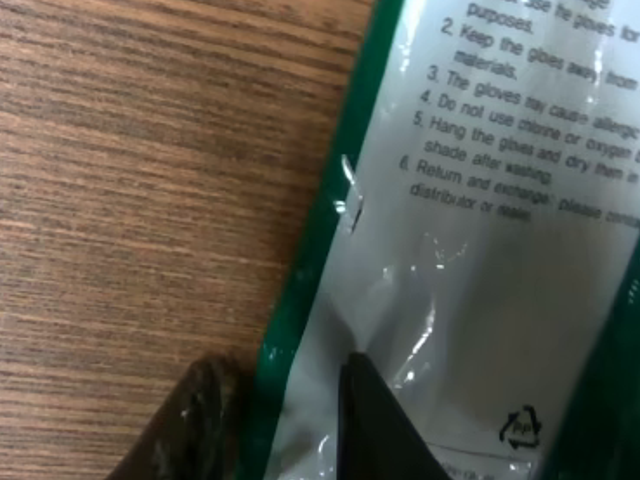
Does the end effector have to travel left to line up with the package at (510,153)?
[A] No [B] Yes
[A]
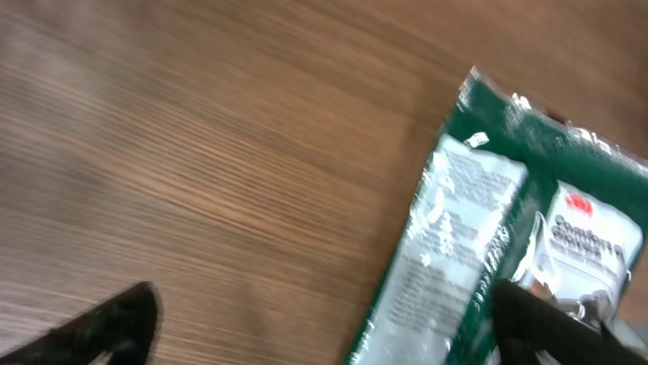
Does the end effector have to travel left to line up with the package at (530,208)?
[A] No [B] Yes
[A]
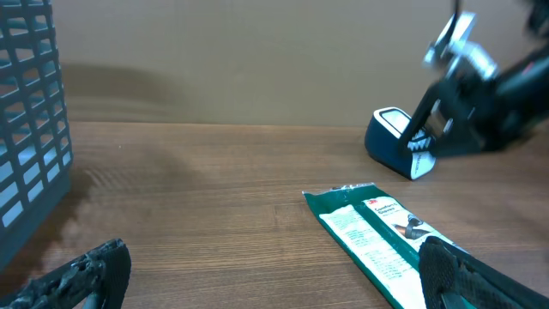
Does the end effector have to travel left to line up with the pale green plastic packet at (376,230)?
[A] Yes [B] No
[B]
